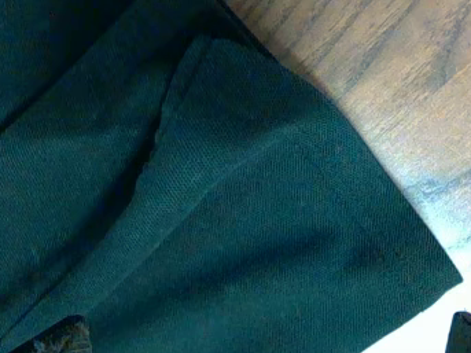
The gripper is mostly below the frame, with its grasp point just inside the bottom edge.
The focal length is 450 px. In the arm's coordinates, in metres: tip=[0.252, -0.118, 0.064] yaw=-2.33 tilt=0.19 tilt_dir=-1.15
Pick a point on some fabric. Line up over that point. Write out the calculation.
Fabric: at (96, 169)
Where the gripper would land: (251, 231)
Gap right in the picture ≈ -0.054 m
Gap up in the picture ≈ 0.025 m
Picture right, in the arm's axes = (cos(yaw), sin(yaw)) = (cos(-2.33), sin(-2.33)) = (-0.688, -0.725)
Picture up, in the arm's axes = (-sin(yaw), cos(yaw)) = (0.725, -0.688)
Move = gap right × picture right + gap up × picture up = -0.054 × (-0.688, -0.725) + 0.025 × (0.725, -0.688) = (0.055, 0.022) m
Target = tip + move = (0.252, -0.118) + (0.055, 0.022) = (0.307, -0.096) m
Length of the move = √(0.055² + 0.022²) = 0.059 m
Lined up already (within 0.02 m)? 0.059 ≥ 0.02, so no
